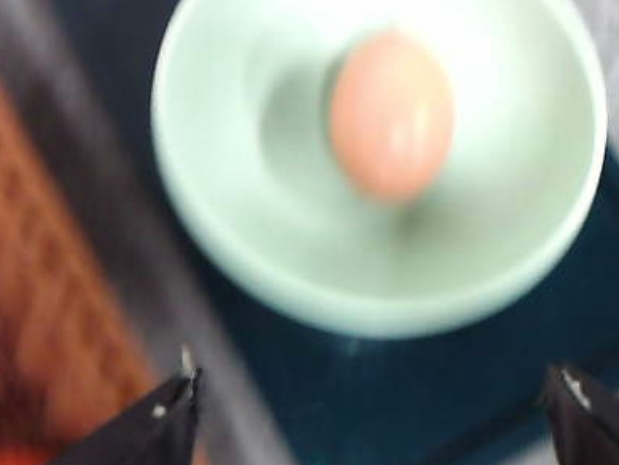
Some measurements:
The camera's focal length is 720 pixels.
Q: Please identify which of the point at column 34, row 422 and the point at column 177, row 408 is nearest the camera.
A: The point at column 177, row 408.
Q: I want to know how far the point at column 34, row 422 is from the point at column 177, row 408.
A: About 6.0 inches.
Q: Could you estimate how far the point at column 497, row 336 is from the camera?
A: About 10.4 inches.
